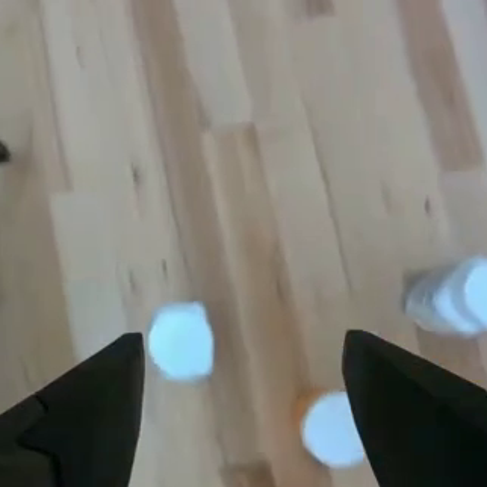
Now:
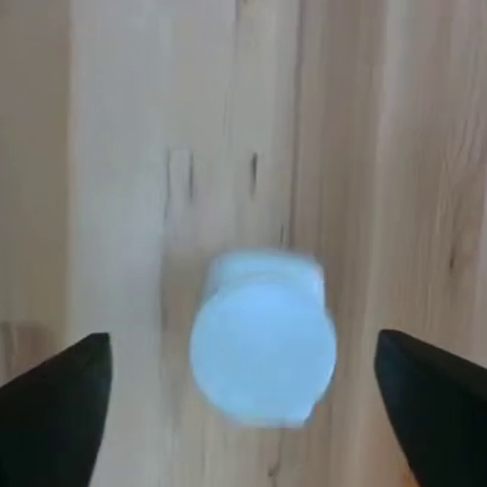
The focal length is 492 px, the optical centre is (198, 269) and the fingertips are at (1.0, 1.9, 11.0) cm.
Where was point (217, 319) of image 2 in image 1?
[158, 332]
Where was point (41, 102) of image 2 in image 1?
[42, 261]
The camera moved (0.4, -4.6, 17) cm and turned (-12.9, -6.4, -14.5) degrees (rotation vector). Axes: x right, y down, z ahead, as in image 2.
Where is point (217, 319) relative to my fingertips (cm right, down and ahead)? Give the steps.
Match in image 1: (158, 332)
Lens distortion: small
With the camera's turn undone = (158, 332) rotated by (12.9, 6.4, 14.5) degrees = (212, 217)
Shift in y = 217 − 319 = -102 px
Pixels from centre = 217 − 269 = -52 px
Depth = (focal length × move down − pixels from centre × move ahead) / shift = (492 × (-4.6) − (-52) × 17) / (-102) = (-2263.2 − (-884)) / (-102) = -1379.2 / (-102) = 13.5 cm
Right of the camera = (x − centre x) × depth / focal length = (217 − 198) × 13.5 / 492 = 0.5 cm
Down from the camera = (y − centre y) × depth / focal length = (319 − 269) × 13.5 / 492 = 1.4 cm
Offset = (right, down, depth) − fingertips = (0.5, 1.4, 13.5) − (1.0, 1.9, 11.0) = (-0.5, -0.5, 2.5) cm
Between the fingers? no
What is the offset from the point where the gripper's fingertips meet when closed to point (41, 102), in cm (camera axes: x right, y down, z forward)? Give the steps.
Match in image 1: (42, 261)
Lens distortion: small
With the camera's turn undone = (42, 261) rotated by (12.9, 6.4, 14.5) degrees = (117, 118)
Shift in x = 117 − 41 = 76 px
Pixels from centre = 117 − 198 = -81 px
Depth = (focal length × move right − pixels from centre × move ahead) / shift = (492 × 0.4 − (-81) × 17) / 76 = (196.8 − (-1377)) / 76 = 1573.8 / 76 = 20.7 cm
Right of the camera ≈ -6.7 cm
Down from the camera ≈ -7.2 cm
Offset = (right, down, depth) − fingertips = (-6.7, -7.2, 20.7) − (1.0, 1.9, 11.0) = (-7.7, -9.1, 9.7) cm
Between the fingers? no
